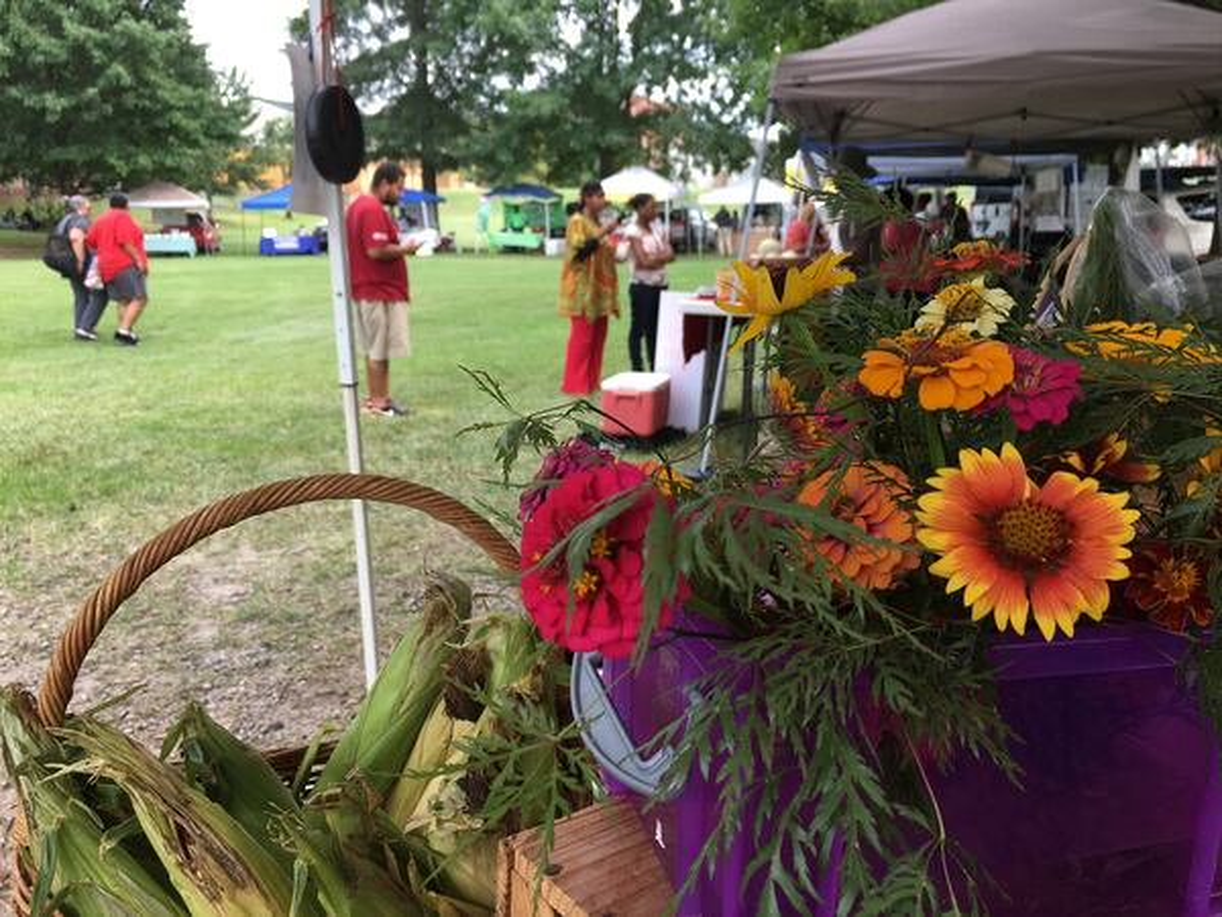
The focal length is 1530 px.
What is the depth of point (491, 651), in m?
2.653
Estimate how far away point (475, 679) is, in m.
2.651
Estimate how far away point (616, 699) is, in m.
2.071
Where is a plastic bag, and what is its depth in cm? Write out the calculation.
Pixel: (1133, 265)
Endpoints: (1082, 247), (1206, 292)
Size in pixels = sqrt((1206 - 1082)^2 + (292 - 247)^2) = 132 px
Physical size: about 21.1 cm
Distance = focal length * physical size / size in pixels = 1530 * 21.1 / 132 = 244.6 cm
